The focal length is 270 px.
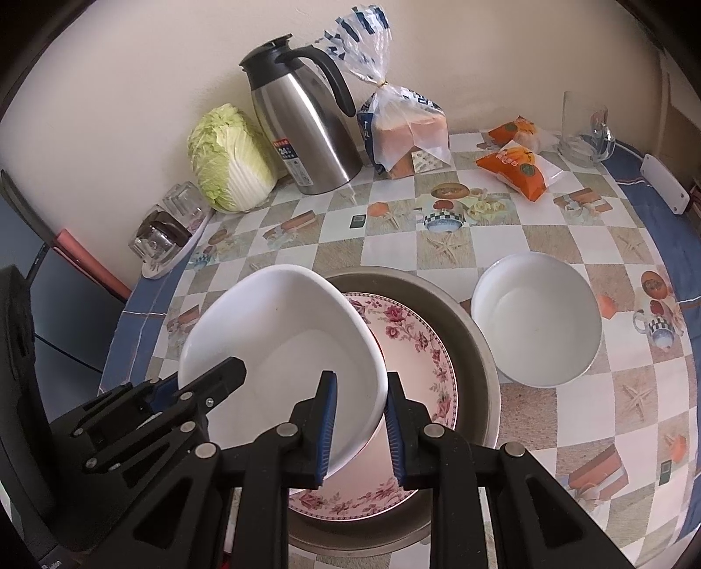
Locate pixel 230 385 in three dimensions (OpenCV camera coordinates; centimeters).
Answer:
(-7.2, 4.4, 13.8)

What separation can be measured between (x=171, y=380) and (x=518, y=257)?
0.267 metres

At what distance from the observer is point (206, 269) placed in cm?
43.4

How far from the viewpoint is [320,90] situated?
0.298 metres

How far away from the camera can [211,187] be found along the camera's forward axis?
0.386m

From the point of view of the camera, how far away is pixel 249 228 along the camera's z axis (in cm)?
44.5

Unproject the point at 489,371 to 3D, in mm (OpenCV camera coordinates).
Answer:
(86, 41, 155)

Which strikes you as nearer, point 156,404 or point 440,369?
point 156,404

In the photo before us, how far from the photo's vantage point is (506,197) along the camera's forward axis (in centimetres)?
29.3

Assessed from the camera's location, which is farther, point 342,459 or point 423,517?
point 423,517

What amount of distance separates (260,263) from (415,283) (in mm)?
265

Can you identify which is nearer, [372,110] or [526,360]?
[526,360]

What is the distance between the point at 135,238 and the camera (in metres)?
0.499

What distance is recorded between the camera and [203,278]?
424 mm

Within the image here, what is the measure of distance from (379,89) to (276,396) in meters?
0.379

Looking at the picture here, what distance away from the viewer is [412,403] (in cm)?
9.6

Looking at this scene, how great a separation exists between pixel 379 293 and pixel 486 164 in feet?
0.855

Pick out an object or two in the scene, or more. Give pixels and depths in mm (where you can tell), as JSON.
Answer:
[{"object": "glass mug", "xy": [587, 131]}, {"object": "floral plate", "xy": [412, 346], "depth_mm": 204}, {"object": "wide metal basin", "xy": [478, 350], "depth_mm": 164}]
